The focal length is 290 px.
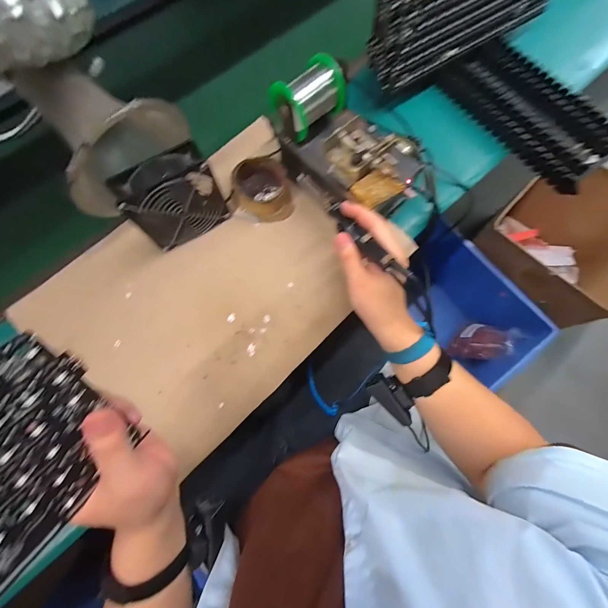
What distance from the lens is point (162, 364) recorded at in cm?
38.7

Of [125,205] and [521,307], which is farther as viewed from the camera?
[521,307]

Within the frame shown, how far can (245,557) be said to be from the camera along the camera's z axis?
281 millimetres

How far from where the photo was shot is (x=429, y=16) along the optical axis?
1.373ft

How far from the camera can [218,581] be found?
282 mm

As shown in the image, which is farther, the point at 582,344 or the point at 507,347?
the point at 582,344

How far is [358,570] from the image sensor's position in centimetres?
23.0

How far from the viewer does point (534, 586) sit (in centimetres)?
16.6

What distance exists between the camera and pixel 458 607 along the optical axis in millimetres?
170

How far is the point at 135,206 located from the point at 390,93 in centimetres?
46.1

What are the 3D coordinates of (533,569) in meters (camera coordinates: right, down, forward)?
(0.139, 0.160, 0.173)

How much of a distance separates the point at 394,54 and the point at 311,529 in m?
0.635

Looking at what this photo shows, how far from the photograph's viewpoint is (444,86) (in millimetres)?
505

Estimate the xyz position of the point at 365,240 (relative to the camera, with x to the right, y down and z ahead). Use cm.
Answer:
(7.0, -7.3, 32.7)

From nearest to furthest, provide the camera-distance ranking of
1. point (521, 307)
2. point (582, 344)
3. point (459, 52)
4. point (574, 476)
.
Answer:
point (574, 476), point (459, 52), point (521, 307), point (582, 344)

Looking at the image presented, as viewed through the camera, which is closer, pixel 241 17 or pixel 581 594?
pixel 581 594

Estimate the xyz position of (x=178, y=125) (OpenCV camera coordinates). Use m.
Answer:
(-0.163, -0.232, 0.374)

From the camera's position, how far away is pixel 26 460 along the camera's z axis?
0.186 m

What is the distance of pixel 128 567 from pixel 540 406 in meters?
1.452

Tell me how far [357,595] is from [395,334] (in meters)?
0.237

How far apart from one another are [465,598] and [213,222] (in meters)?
0.463

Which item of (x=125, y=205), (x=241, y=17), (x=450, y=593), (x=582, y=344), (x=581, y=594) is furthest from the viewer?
(x=582, y=344)

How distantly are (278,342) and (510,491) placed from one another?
28.9 cm
